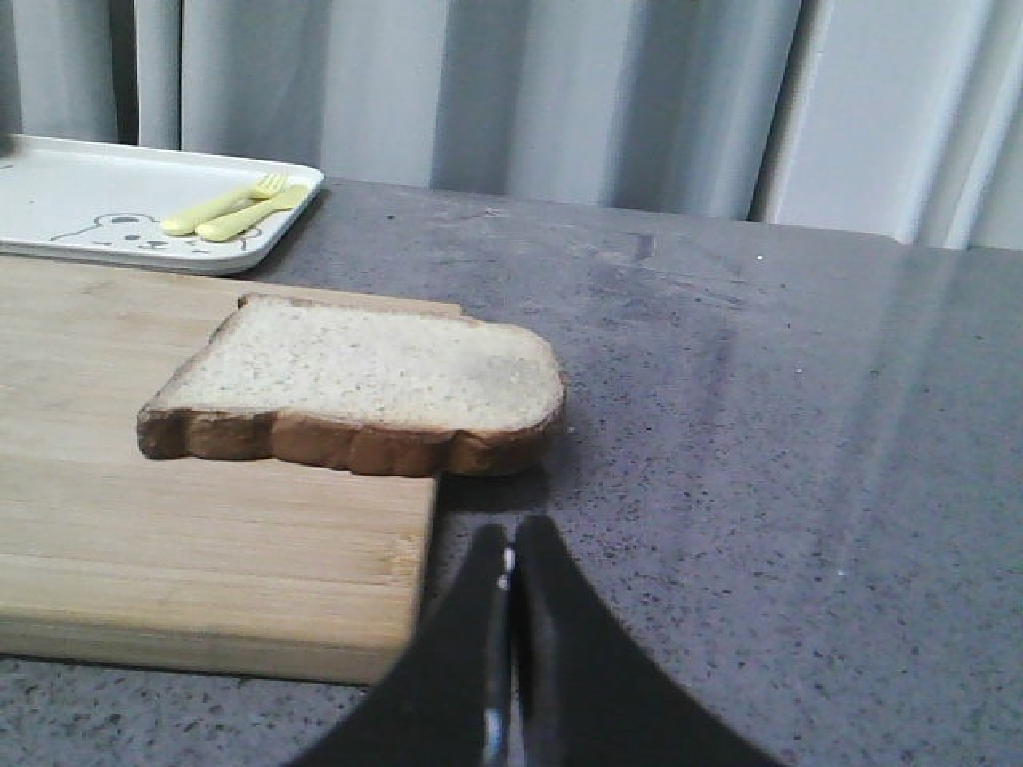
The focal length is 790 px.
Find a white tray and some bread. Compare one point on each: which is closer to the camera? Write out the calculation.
White tray: at (83, 200), depth ≈ 55.3 cm
Bread: at (304, 382), depth ≈ 28.0 cm
Compare the depths: 28.0 < 55.3
Closer to the camera: bread
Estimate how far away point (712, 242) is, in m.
0.653
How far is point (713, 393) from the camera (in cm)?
38.6
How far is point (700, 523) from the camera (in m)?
0.284
